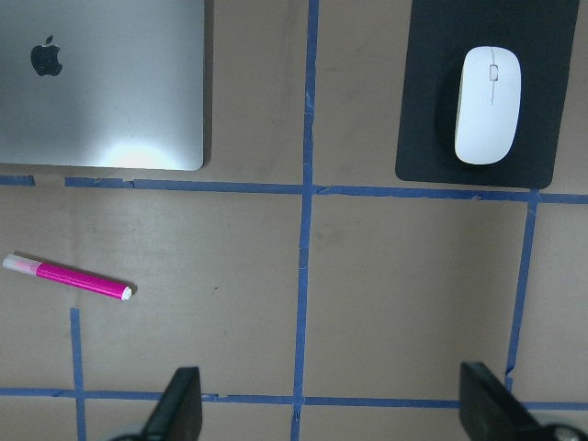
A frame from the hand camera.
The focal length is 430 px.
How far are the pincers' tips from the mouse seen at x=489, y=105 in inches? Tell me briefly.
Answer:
13.6 inches in a straight line.
